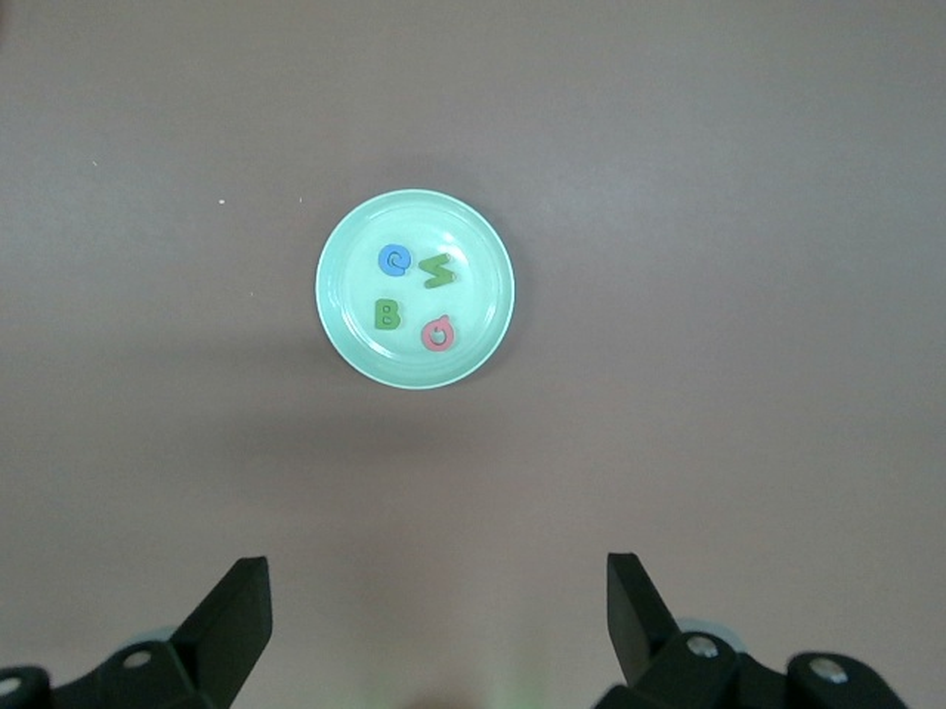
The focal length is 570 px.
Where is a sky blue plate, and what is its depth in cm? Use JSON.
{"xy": [416, 284], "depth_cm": 58.7}
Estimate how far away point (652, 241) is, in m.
0.579
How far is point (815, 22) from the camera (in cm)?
54.1
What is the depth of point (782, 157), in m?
0.562
